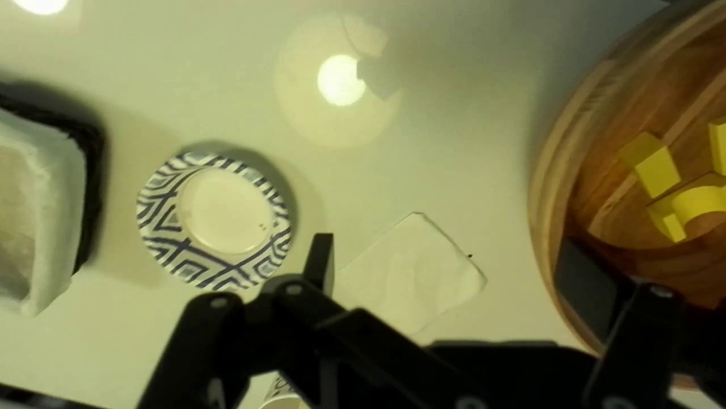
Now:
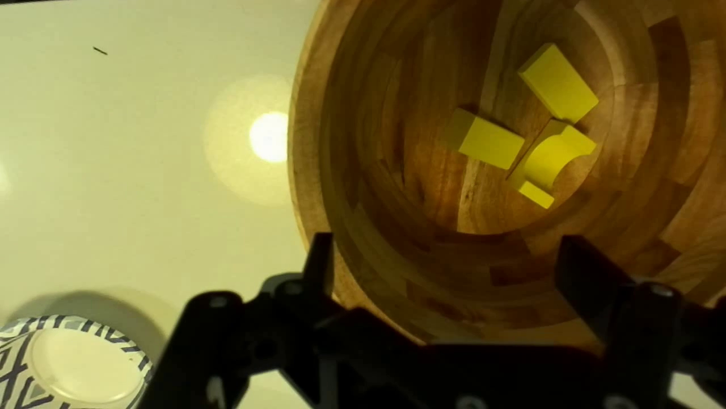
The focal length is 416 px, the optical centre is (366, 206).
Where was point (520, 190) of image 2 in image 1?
[664, 219]
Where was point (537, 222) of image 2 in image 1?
[651, 250]
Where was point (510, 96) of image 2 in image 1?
[690, 140]
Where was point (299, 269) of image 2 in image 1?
[437, 208]
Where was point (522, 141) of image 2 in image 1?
[678, 180]
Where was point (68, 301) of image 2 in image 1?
[239, 151]
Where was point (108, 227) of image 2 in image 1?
[307, 107]
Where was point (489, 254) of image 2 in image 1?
hidden
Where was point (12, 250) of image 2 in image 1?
[219, 92]
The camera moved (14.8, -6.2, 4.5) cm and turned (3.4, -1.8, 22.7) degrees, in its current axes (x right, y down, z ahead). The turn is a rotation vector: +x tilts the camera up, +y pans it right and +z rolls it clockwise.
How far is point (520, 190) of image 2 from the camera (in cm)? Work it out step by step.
In image 1: (664, 219)
Lens distortion: small
With the camera's turn undone = (664, 219) rotated by (-3.4, 1.8, -22.7) degrees = (669, 123)
Parallax in x = 669 − 520 = 149 px
Pixels from centre = 669 − 366 = 303 px
Depth = (focal length × move right − pixels from centre × move ahead) / parallax = (416 × 14.8 − 303 × 4.5) / 149 = (6156.8 − 1363.5) / 149 = 4793.3 / 149 = 32.2 cm
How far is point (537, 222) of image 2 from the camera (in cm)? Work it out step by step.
In image 1: (651, 250)
Lens distortion: small
With the camera's turn undone = (651, 250) rotated by (-3.4, 1.8, -22.7) degrees = (670, 157)
Parallax in x = 670 − 537 = 133 px
Pixels from centre = 670 − 366 = 304 px
Depth = (focal length × move right − pixels from centre × move ahead) / parallax = (416 × 14.8 − 304 × 4.5) / 133 = (6156.8 − 1368) / 133 = 4788.8 / 133 = 36.0 cm
